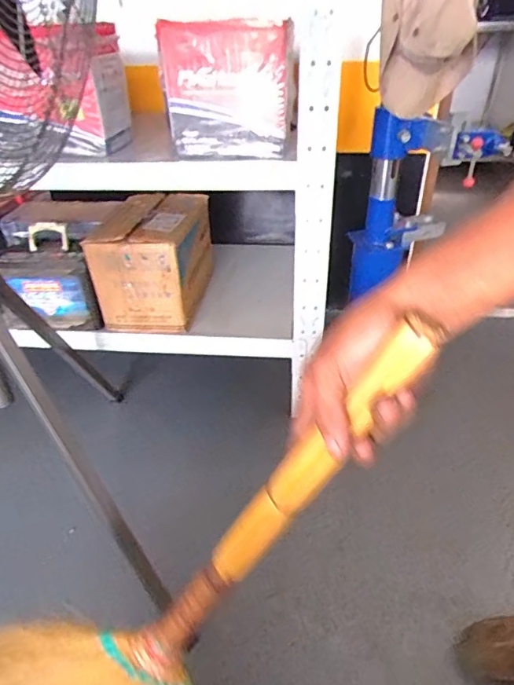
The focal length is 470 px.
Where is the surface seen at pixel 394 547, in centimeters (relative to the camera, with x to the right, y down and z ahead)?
(30.3, 45.2, 103.1)

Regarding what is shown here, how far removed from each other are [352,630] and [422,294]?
0.85m

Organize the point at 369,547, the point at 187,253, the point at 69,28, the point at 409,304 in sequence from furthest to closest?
1. the point at 187,253
2. the point at 369,547
3. the point at 69,28
4. the point at 409,304

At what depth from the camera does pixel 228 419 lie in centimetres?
145.1

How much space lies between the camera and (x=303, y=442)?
388mm

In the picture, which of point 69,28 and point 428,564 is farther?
point 428,564

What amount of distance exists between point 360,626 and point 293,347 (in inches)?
25.36

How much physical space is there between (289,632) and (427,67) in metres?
1.19

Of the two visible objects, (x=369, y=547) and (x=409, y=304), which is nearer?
(x=409, y=304)

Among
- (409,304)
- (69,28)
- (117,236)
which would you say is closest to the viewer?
(409,304)

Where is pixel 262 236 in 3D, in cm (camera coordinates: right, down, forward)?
(2.2, -39.8, 174.6)

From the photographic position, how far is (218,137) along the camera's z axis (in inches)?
40.14

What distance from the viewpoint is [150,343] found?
1.29m

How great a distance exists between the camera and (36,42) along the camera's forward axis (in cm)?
96.8

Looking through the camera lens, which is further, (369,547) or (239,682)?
(369,547)

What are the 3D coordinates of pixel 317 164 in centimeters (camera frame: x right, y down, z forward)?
(12.6, -37.3, 98.0)

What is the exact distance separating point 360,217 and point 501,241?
1.52 m

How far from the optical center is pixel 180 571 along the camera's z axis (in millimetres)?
1350

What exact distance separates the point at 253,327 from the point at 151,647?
869 millimetres

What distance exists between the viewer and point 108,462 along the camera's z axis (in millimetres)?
1342

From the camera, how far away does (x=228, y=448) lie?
1446mm

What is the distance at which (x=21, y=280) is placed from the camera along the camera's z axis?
1.23 m

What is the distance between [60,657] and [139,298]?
2.659ft
